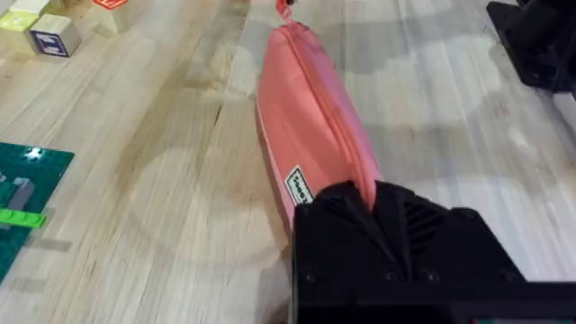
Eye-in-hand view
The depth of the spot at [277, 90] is 11 inches.
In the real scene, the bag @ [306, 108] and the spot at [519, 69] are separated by 15 inches, point to point.
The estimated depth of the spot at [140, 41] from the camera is 15 inches.
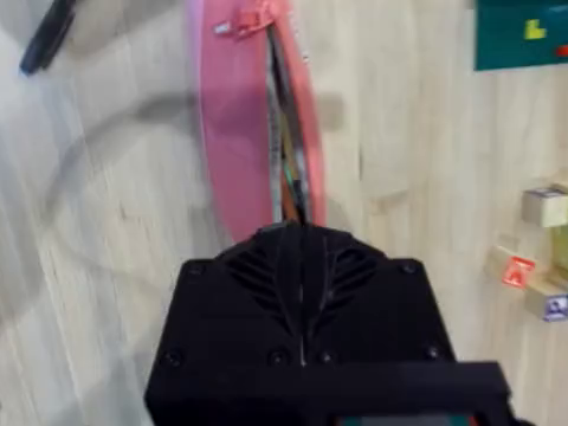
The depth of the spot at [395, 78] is 15 inches.
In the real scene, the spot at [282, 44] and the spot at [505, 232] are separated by 13 inches, point to point.
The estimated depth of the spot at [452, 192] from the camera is 16 inches.
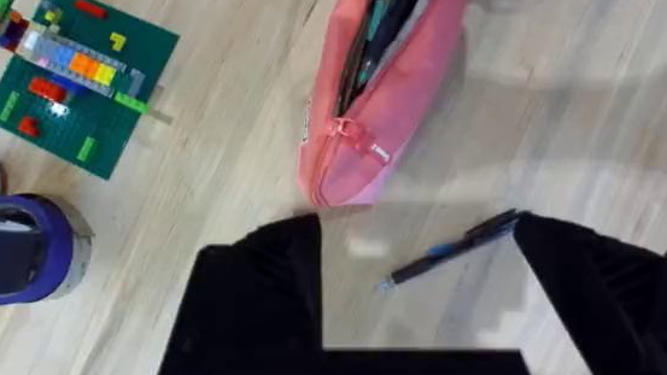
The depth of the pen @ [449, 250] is 15 inches.
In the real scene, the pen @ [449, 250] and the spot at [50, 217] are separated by 14 inches, point to point.
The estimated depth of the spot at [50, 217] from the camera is 15 inches.
